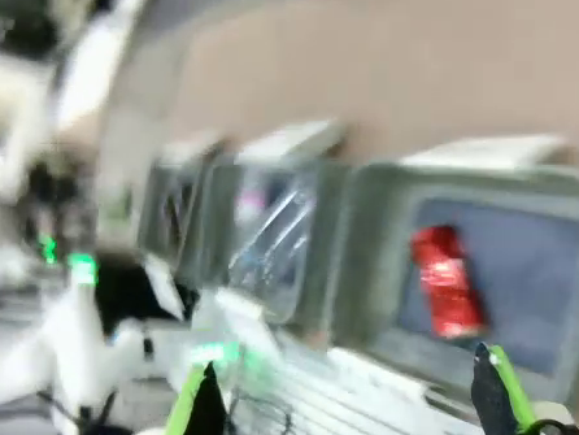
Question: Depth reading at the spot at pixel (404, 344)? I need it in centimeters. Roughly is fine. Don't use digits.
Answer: Fifty-two centimetres.

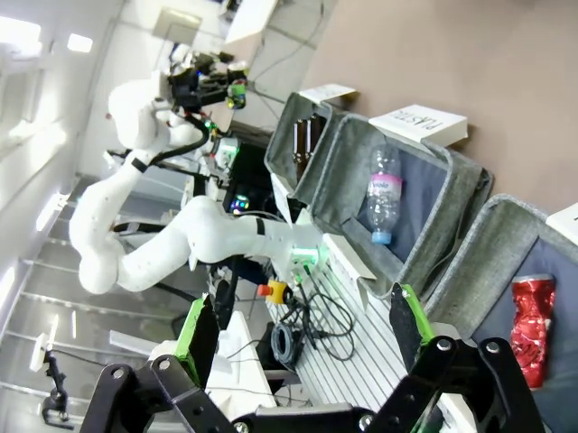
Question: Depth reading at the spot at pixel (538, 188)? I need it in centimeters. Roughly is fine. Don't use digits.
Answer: Thirty-one centimetres.

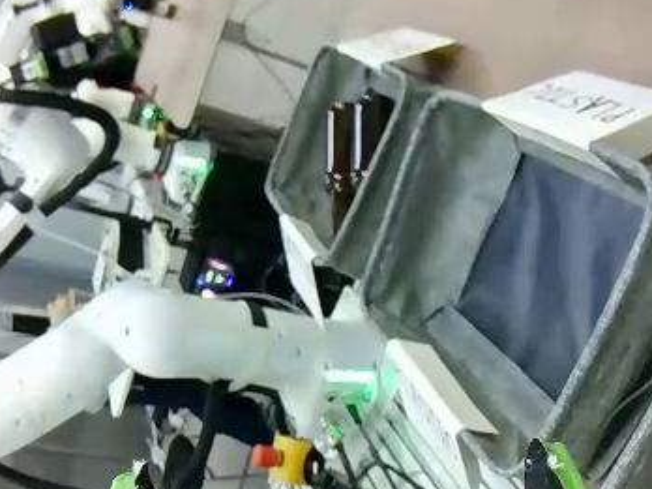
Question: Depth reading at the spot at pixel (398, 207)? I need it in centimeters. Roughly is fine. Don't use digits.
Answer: Sixty centimetres.

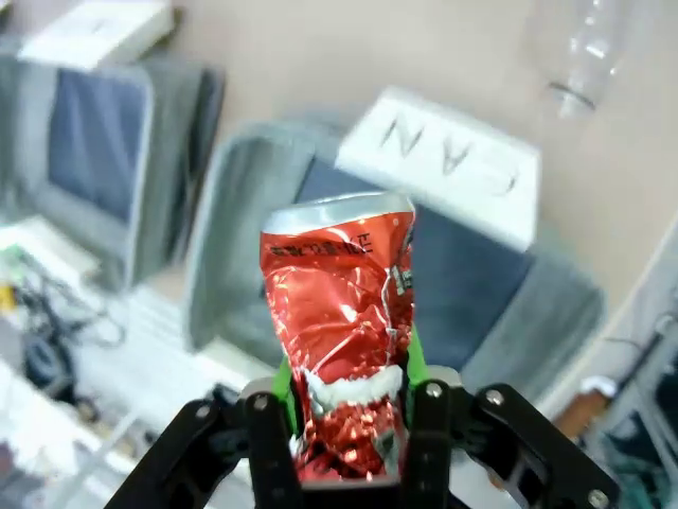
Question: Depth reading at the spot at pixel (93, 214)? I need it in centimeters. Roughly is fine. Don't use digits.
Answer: Thirty-seven centimetres.

